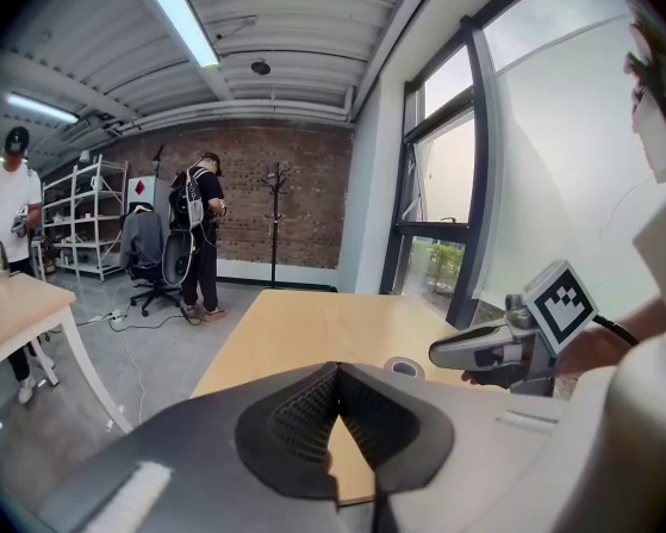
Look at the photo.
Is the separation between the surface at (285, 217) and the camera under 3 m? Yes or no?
yes
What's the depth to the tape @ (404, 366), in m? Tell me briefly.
From the lens, the tape @ (404, 366) is about 0.26 m away.
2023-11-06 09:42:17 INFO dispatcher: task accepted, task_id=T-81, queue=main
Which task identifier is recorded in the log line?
T-81
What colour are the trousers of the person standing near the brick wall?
Black
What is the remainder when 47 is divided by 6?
5
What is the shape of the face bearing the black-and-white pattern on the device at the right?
The patterned face is square.
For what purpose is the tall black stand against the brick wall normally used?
Hanging coats and hats
